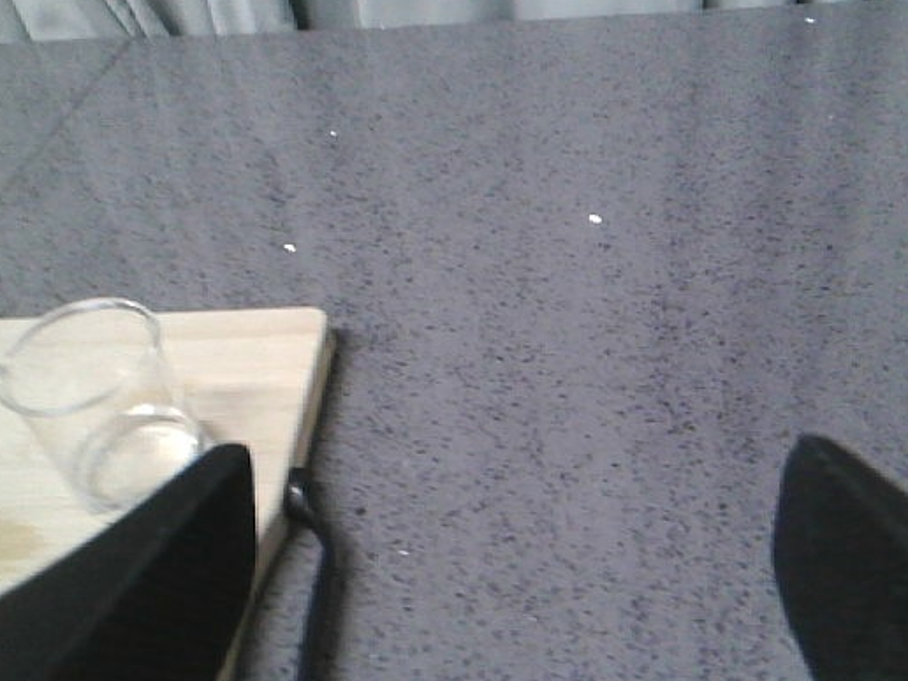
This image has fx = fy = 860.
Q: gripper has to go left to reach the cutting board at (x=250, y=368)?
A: Yes
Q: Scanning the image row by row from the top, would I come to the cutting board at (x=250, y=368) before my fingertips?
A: Yes
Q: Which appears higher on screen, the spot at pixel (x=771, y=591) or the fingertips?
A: The fingertips
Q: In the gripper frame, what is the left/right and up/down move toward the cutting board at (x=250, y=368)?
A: 0.107 meters left, 0.086 meters down
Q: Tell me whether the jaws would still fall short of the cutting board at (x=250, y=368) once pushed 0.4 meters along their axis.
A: No
